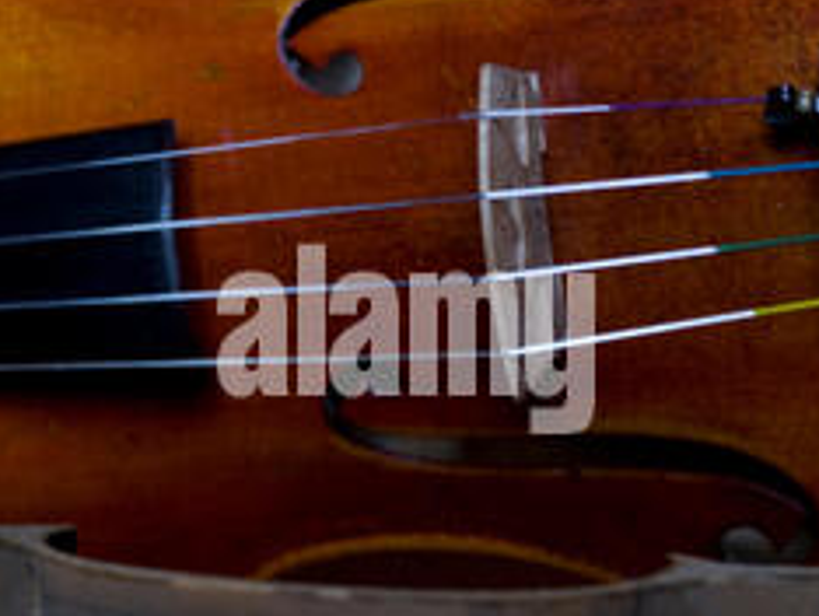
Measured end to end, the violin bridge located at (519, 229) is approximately 4.0 cm.
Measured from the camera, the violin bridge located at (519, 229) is 31.9 cm away.
